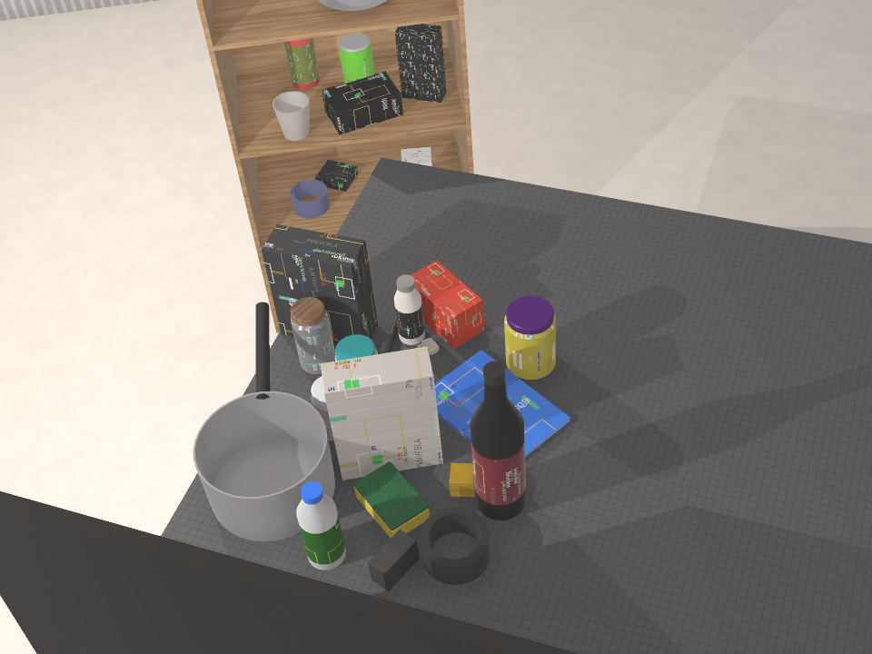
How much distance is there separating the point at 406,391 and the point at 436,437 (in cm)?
12.4

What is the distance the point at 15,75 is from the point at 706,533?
3.088 meters

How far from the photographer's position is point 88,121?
387.9 centimetres

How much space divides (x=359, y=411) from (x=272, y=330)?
144.0 cm

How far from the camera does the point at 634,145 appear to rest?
361.4 centimetres

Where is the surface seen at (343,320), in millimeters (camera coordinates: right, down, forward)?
(-153, -11, 2060)

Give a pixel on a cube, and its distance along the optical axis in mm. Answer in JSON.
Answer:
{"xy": [461, 480], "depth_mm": 1864}

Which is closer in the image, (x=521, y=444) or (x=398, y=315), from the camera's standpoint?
(x=521, y=444)

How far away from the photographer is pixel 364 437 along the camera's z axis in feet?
6.088

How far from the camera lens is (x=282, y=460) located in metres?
1.954

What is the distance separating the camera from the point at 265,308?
1.993 metres

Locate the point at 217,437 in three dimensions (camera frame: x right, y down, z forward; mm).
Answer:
(-337, 170, 1915)

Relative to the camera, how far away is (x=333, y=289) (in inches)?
79.15

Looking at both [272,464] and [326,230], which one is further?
[326,230]

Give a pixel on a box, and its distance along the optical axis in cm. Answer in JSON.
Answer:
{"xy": [393, 560], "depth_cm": 176.1}

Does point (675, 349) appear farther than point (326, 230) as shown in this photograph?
No

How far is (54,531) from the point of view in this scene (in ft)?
4.370

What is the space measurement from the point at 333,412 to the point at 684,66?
2.436 m

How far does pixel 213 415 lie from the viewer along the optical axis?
6.185ft
